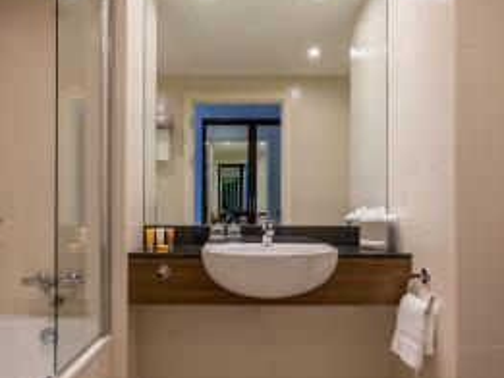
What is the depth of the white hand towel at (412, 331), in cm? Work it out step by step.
Opposite edges: (420, 294), (411, 368)
Real size ≈ 27.5 cm
Apparent size = √((420 - 411)² + (368 - 294)²) = 75 px
Focal length ≈ 420 px
Depth = focal length · real size / apparent size = 420 · 27.5 / 75 = 154.0 cm
